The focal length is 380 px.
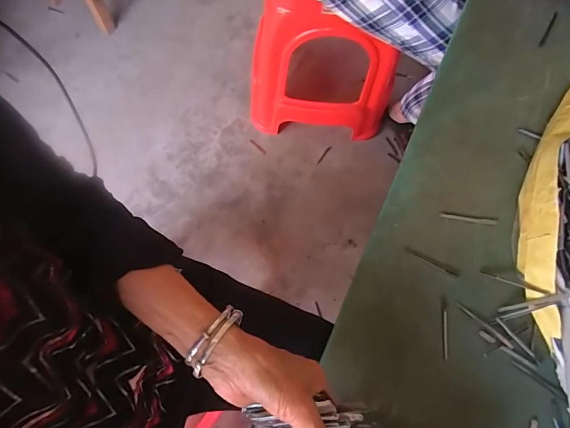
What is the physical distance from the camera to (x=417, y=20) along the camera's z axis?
669mm

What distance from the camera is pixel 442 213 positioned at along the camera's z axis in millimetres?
487

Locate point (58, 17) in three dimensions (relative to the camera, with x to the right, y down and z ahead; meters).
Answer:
(-0.808, -0.698, 1.301)

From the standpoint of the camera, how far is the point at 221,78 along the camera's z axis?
1.221m

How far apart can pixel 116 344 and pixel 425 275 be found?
35.3 centimetres

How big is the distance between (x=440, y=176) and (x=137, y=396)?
0.434 meters

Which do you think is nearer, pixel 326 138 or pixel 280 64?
pixel 280 64

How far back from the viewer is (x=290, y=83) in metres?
1.286

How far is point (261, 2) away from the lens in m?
1.300

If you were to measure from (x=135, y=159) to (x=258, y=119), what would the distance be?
395 mm

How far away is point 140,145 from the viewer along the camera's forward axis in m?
1.157

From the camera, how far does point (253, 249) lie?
3.618 ft

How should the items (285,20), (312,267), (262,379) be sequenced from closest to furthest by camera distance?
(262,379) < (285,20) < (312,267)

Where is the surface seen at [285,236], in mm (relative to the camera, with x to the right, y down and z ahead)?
(-1, 65, 1101)

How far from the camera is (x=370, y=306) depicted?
0.454 meters

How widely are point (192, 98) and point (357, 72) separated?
52.2cm

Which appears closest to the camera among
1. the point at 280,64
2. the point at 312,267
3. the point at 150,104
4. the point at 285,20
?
the point at 285,20

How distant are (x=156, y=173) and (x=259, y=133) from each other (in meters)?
0.343

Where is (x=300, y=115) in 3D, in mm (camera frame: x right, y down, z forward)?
(40, -271, 1055)

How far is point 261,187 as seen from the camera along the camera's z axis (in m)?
1.137

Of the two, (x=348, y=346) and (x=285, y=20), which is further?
(x=285, y=20)

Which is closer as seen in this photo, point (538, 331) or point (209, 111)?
point (538, 331)

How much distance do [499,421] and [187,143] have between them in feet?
3.338
